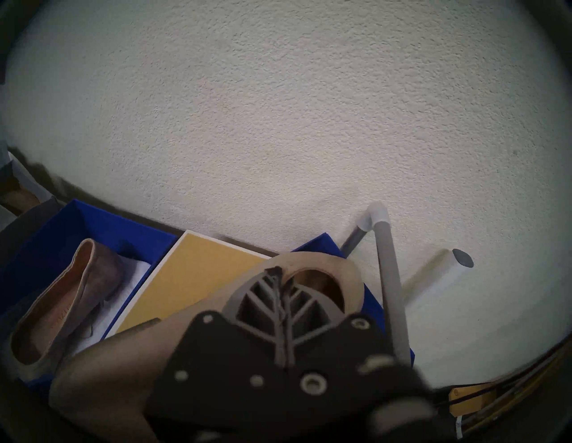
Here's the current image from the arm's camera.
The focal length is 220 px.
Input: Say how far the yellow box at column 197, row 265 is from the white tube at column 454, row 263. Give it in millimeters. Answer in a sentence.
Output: The direct distance between the yellow box at column 197, row 265 and the white tube at column 454, row 263 works out to 280 mm.
